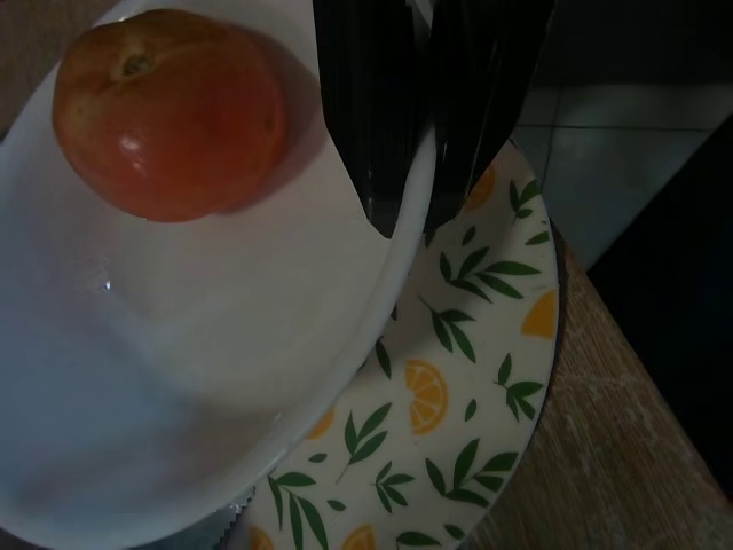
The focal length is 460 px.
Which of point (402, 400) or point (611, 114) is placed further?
point (611, 114)

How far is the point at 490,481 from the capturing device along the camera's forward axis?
123 mm

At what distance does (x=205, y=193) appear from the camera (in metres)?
0.128

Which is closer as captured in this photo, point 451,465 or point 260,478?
point 260,478

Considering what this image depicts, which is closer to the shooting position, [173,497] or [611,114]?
[173,497]

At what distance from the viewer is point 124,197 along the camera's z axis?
124 millimetres

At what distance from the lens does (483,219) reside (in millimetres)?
136

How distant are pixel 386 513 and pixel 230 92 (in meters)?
0.128

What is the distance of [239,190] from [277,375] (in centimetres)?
5.4

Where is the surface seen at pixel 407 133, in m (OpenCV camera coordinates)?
(0.006, -0.023, 0.070)

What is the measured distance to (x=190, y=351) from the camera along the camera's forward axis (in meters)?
0.146

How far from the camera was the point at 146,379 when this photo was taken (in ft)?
0.468

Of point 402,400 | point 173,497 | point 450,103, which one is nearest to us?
point 450,103

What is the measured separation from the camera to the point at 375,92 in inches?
2.54

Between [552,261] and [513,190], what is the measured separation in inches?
0.95

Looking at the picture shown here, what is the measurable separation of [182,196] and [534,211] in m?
0.101

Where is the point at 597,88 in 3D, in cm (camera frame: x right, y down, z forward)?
(45.9, -38.4, 89.2)

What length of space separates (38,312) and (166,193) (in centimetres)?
7.2

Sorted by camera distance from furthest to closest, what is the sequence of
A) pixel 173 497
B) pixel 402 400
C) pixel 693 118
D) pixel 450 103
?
1. pixel 693 118
2. pixel 402 400
3. pixel 173 497
4. pixel 450 103

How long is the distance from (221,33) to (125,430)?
116 millimetres

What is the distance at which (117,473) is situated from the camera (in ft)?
0.383

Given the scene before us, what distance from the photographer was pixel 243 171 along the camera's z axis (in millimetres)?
130

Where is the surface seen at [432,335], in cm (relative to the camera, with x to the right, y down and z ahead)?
(2.0, 1.6, 13.6)
